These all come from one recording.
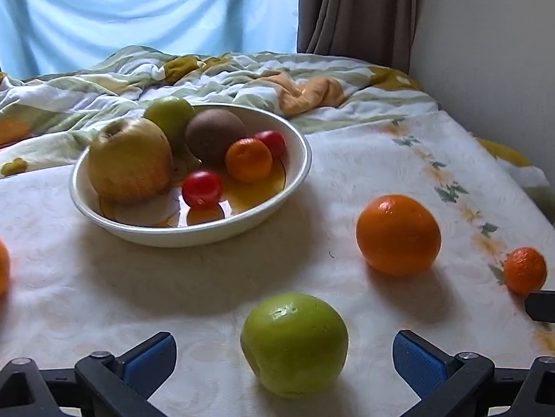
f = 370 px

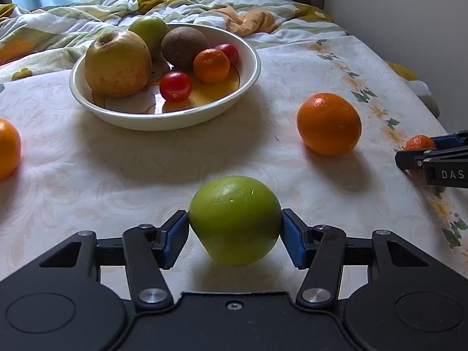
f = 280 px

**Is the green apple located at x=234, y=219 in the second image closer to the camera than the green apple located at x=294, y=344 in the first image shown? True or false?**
true

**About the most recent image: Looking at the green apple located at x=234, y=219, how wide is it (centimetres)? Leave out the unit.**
4.3

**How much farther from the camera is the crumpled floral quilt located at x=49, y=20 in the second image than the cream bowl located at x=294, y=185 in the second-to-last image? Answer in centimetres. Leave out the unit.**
42.4

